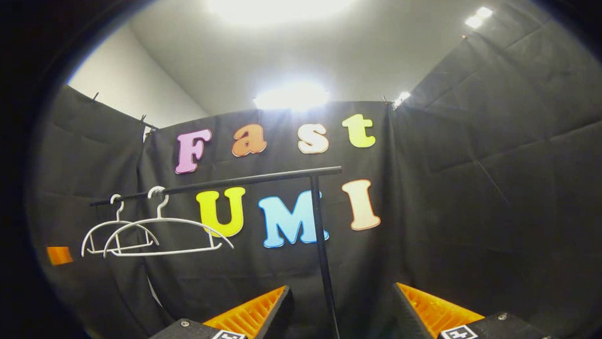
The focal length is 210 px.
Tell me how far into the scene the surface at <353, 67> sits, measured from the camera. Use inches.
It's 98.4 inches away.
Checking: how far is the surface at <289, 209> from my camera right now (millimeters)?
About 1068 millimeters.
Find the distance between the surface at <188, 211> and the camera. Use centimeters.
Somewhere near 111.1 centimeters.
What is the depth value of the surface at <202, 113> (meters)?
It's 3.247 meters away.
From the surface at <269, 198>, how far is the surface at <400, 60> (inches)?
Close to 105.5 inches.
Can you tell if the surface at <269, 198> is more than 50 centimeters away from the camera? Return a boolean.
True
